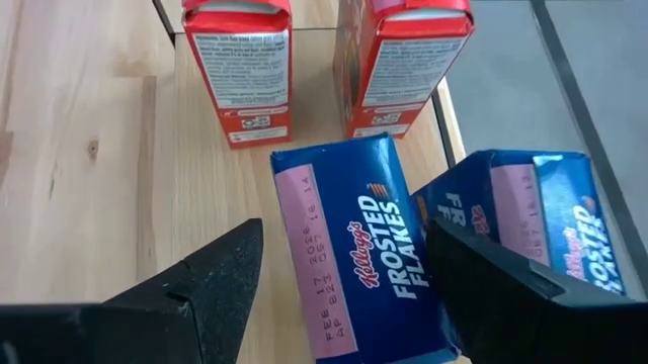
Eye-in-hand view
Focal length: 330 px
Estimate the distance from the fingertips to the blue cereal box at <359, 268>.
18 millimetres, roughly.
